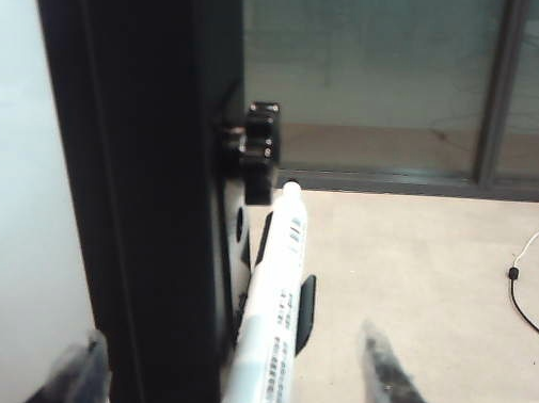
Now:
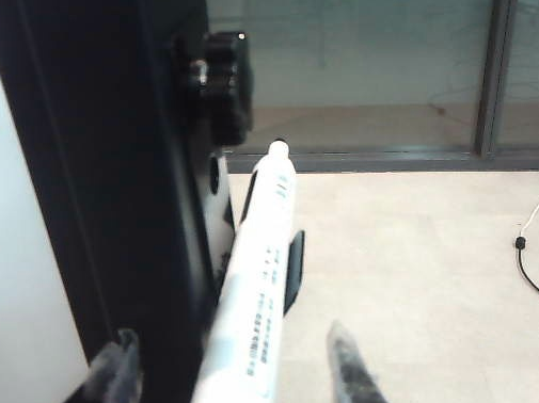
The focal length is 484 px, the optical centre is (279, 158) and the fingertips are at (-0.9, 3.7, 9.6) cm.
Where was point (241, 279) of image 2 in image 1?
[258, 322]
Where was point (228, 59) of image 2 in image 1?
[265, 132]
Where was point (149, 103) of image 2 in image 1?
[197, 169]
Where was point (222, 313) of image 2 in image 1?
[240, 355]
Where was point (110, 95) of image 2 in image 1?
[163, 159]
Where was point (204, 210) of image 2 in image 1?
[230, 258]
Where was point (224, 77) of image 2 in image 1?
[261, 148]
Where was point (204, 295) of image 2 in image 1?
[224, 336]
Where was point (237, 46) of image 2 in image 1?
[273, 120]
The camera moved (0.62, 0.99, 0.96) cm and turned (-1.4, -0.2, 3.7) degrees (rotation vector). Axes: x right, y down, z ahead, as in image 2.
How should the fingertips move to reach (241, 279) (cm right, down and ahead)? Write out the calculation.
In image 1: (258, 322)
Lens distortion: small
With the camera's turn undone = (258, 322) rotated by (1.4, 0.2, -3.7) degrees = (270, 310)
Parallax in y = 310 - 279 = 31 px
Pixels from centre = 310 - 158 = 152 px
Depth = (focal length * move down - pixels from centre * move ahead) / parallax = (484 * 0.99 - 152 * 0.96) / 31 = (479.16 - 145.92) / 31 = 333.24 / 31 = 10.7 cm
Right of the camera = (x - centre x) * depth / focal length = (241 - 279) * 10.7 / 484 = -0.8 cm
Down from the camera = (y - centre y) * depth / focal length = (279 - 158) * 10.7 / 484 = 2.7 cm
From the fingertips = (right, down, depth) - fingertips = (-0.8, 2.7, 10.7) - (-0.9, 3.7, 9.6) = (0.1, -1.0, 1.1) cm
Between the fingers? no
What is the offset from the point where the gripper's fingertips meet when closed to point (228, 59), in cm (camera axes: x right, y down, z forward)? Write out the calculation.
In image 1: (265, 132)
Lens distortion: small
With the camera's turn undone = (265, 132) rotated by (1.4, 0.2, -3.7) degrees = (265, 121)
Parallax in y = 121 - 59 = 62 px
Pixels from centre = 121 - 158 = -37 px
Depth = (focal length * move down - pixels from centre * move ahead) / parallax = (484 * 0.99 - (-37) * 0.96) / 62 = (479.16 - (-35.52)) / 62 = 514.68 / 62 = 8.3 cm
Right of the camera = (x - centre x) * depth / focal length = (228 - 279) * 8.3 / 484 = -0.9 cm
Down from the camera = (y - centre y) * depth / focal length = (59 - 158) * 8.3 / 484 = -1.7 cm
From the fingertips = (right, down, depth) - fingertips = (-0.9, -1.7, 8.3) - (-0.9, 3.7, 9.6) = (0.0, -5.4, -1.3) cm
Between the fingers? no
